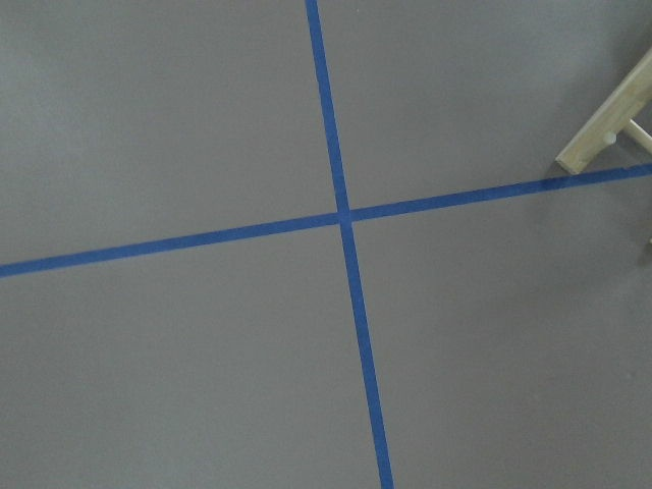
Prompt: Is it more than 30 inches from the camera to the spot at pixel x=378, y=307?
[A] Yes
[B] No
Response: B

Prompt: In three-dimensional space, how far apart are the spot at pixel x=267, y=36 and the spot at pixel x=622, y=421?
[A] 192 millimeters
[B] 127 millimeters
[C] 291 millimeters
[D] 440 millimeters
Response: D

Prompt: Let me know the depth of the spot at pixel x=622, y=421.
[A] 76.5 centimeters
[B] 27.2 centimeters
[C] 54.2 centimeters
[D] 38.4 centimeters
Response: D

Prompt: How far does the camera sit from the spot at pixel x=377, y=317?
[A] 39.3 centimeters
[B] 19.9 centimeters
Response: A

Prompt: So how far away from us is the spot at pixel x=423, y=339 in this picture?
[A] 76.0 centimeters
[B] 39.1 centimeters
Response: B

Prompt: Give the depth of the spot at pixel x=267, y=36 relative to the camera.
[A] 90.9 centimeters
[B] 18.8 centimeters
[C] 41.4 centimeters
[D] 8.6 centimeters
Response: C

